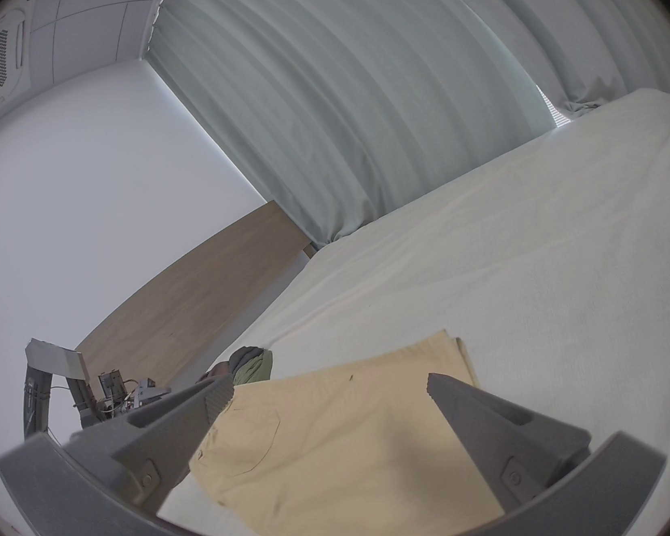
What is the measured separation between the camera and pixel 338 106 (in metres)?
0.850

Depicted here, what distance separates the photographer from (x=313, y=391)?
0.921 feet

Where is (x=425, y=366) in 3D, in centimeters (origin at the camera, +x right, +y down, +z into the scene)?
(10.0, 10.8, 20.7)

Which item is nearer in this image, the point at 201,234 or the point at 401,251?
the point at 401,251

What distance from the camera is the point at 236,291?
1.015 metres

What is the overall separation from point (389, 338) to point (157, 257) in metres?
1.137

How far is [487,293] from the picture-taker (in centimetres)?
23.5

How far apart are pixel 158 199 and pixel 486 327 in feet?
4.727

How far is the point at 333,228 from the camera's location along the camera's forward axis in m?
1.279

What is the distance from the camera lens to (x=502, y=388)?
0.134m

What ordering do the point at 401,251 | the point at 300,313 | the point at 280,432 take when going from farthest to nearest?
the point at 300,313 > the point at 401,251 > the point at 280,432

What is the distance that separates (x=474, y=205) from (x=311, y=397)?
552 millimetres

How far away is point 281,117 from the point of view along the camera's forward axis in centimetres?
97.3

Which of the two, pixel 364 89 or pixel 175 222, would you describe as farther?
pixel 175 222

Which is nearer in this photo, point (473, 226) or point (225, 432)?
point (225, 432)

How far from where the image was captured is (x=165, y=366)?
0.689 metres

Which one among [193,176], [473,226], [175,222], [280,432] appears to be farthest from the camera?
[193,176]

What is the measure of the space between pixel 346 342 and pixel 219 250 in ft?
3.140

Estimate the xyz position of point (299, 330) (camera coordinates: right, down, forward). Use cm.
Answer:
(-9.5, 16.5, 53.9)

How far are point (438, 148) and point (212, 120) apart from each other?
139.0 centimetres

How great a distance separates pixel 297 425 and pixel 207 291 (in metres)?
0.905

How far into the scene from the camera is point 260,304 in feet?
3.593

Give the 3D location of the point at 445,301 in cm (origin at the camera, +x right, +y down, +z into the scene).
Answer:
(15.9, 4.8, 28.1)
